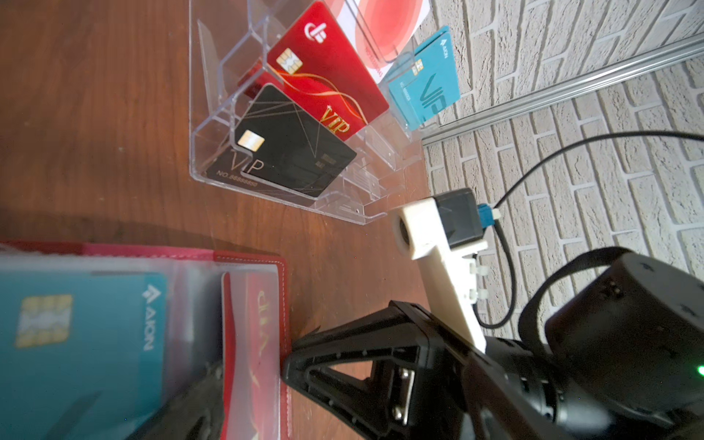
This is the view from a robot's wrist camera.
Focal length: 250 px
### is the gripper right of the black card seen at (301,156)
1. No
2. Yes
2.

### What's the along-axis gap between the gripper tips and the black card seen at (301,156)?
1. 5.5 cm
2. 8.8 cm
2.

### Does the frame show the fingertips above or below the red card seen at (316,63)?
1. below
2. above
1.

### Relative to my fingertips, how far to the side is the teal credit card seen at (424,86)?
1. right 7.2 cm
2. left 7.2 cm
1.

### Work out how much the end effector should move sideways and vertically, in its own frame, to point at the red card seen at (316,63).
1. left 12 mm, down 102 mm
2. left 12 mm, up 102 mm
2.

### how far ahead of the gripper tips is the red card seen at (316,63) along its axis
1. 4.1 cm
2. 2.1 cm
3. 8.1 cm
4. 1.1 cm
3.

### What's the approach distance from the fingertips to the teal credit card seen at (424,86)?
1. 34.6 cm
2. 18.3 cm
2.

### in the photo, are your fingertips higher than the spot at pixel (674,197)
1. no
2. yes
1.

